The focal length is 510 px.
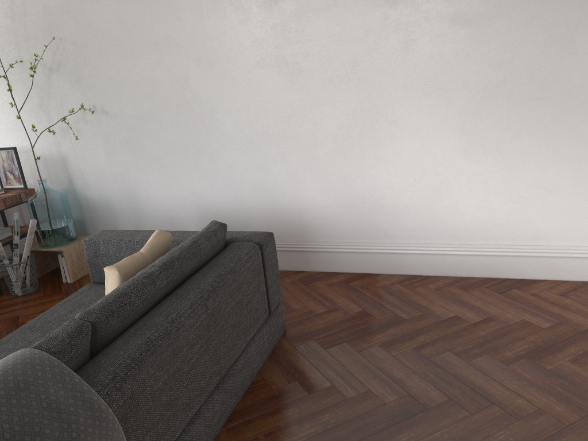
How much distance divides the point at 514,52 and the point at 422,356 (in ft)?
6.21

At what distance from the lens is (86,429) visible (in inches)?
59.3

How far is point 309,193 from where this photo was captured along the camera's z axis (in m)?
3.80

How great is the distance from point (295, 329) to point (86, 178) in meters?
2.45

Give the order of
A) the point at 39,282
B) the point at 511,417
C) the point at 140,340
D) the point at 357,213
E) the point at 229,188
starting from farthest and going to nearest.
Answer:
the point at 39,282
the point at 229,188
the point at 357,213
the point at 511,417
the point at 140,340

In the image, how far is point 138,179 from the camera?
424 centimetres

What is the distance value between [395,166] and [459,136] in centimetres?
46

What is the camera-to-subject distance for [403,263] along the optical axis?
3728mm

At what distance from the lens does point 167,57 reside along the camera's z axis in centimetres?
379

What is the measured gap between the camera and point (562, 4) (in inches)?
115

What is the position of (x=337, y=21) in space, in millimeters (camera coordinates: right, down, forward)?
(287, -1372, 3326)

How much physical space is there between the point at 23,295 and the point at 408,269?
3.05 metres

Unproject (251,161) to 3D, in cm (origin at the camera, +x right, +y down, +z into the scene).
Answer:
(-32, -53, 386)

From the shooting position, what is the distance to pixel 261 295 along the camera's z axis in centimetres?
279

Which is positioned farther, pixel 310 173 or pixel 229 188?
pixel 229 188

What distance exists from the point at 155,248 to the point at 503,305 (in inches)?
83.7

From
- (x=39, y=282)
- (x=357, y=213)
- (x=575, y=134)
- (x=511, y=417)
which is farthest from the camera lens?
(x=39, y=282)

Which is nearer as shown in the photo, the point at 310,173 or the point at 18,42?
the point at 310,173

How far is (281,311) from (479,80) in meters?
1.89

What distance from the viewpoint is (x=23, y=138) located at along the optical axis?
448 centimetres

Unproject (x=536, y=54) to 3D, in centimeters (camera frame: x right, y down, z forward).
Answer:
(144, -105, 303)

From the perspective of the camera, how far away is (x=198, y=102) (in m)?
3.83

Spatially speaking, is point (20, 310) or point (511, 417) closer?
point (511, 417)
